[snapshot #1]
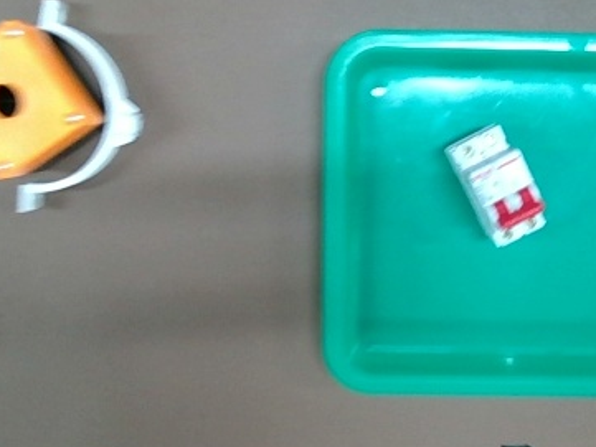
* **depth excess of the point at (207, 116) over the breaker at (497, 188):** 7.7 cm
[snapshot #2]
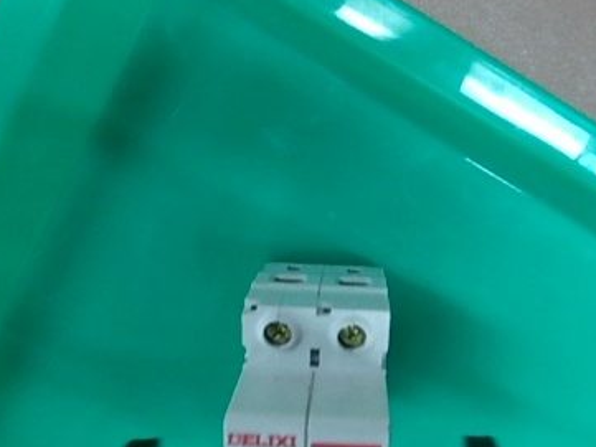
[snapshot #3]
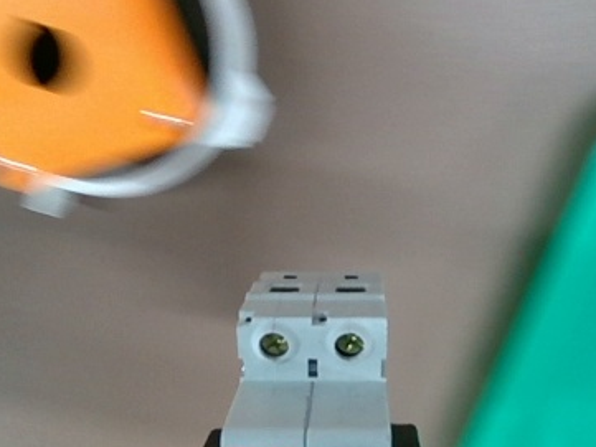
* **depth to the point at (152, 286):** 31.9 cm
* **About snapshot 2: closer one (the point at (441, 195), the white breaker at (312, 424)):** the white breaker at (312, 424)
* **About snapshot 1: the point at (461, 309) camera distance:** 48.2 cm
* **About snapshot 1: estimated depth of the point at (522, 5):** 44.3 cm
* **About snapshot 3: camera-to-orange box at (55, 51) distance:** 22.2 cm
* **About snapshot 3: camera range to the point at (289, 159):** 28.7 cm
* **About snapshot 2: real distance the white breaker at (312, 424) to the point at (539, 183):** 9.3 cm
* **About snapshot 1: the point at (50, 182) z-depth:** 49.3 cm
